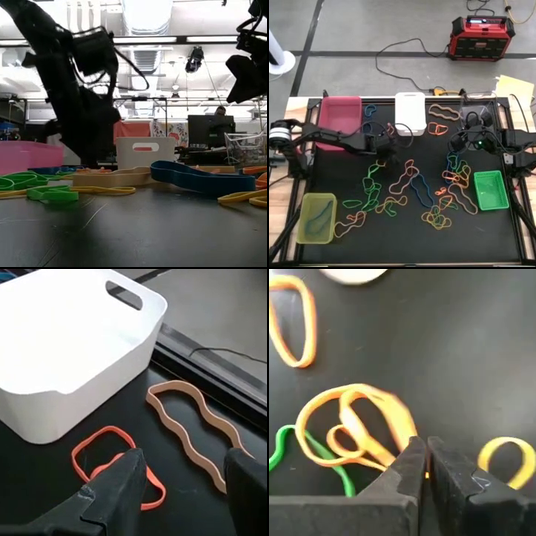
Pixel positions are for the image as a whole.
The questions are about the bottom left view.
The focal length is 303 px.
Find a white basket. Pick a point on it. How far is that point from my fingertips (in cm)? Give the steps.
Where the fingertips would meet: at (190, 464), depth ~ 10.9 cm
White basket: at (51, 336), depth ~ 35.2 cm
Ahead = object depth - fingertip depth = 35.2 - 10.9 = 24.3 cm
Right of the fingertips ~ -13.9 cm
Down from the fingertips ~ -10.8 cm
Straight-line distance = sqrt(ahead**2 + right**2 + down**2) = sqrt(24.3**2 + (-13.9)**2 + (-10.8)**2) = 30.0 cm
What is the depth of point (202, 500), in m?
0.272
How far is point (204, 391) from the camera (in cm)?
35.3
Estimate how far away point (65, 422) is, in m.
0.278
